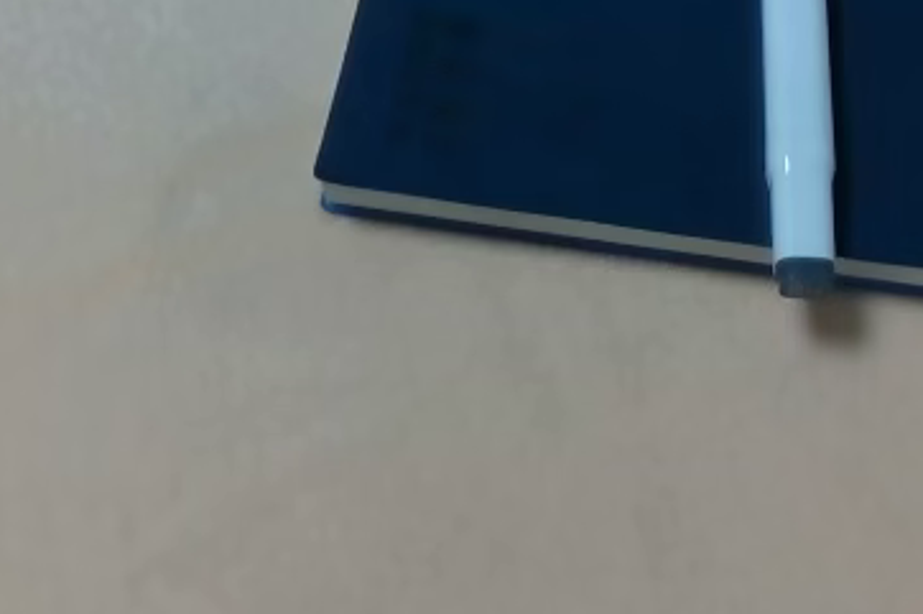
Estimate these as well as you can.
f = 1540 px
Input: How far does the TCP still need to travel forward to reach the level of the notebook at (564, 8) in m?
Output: 0.272m.
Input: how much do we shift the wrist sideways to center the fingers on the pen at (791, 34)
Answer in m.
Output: Right 0.081m.
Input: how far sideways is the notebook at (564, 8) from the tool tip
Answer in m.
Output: Right 0.028m.
